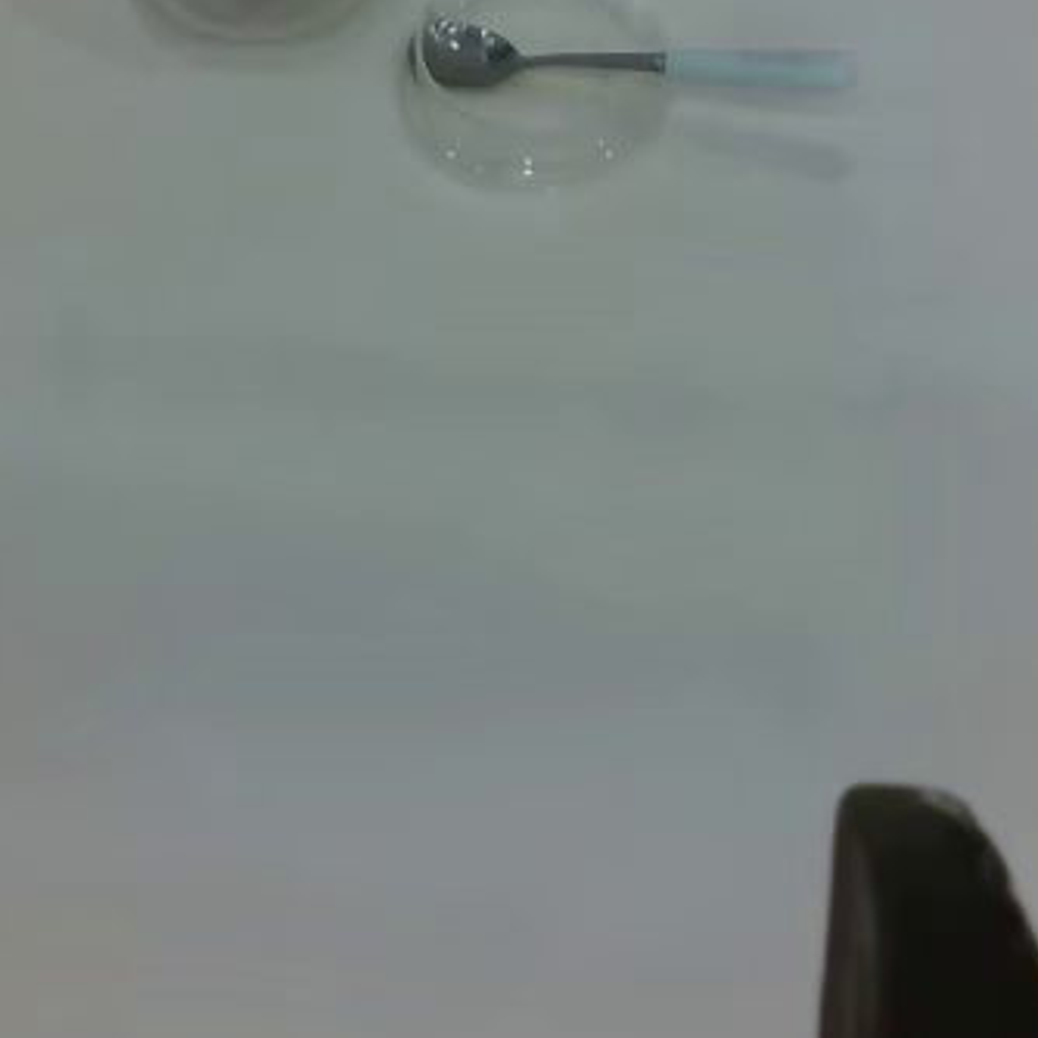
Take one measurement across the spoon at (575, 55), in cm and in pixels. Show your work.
Physical size: about 13.6 cm
Endpoints: (420, 54), (852, 57)
Size in the image = sqrt((852 - 420)^2 + (57 - 54)^2) = 432 px
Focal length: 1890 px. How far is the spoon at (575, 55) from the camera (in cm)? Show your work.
Distance = focal length * physical size / size in the image = 1890 * 13.6 / 432 = 59.5 cm
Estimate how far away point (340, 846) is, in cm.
47.9
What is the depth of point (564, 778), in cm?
48.4
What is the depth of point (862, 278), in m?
0.557
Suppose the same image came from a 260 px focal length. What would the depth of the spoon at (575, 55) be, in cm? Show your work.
Distance = focal length * physical size / size in the image = 260 * 13.6 / 432 = 8.2 cm
